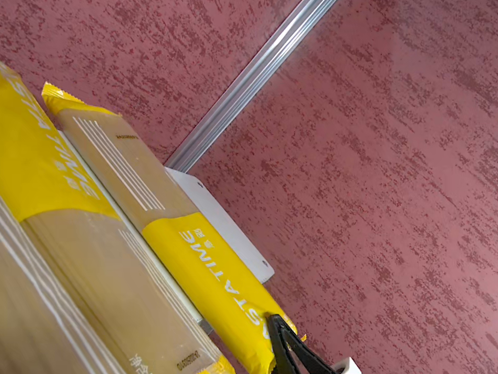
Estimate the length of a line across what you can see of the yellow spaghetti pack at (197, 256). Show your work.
Real span ≈ 26.9 cm
Edges: (65, 91), (271, 348)
Span in pixels = √((271 − 65)² + (348 − 91)²) = 329 px
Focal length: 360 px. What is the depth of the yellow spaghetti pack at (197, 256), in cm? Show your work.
Depth = focal length × real span / span in pixels = 360 × 26.9 / 329 = 29.4 cm
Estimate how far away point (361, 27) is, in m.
0.655
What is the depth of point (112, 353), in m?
0.151
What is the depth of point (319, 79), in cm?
67.1
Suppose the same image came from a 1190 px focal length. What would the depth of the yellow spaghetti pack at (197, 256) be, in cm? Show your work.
Depth = focal length × real span / span in pixels = 1190 × 26.9 / 329 = 97.3 cm
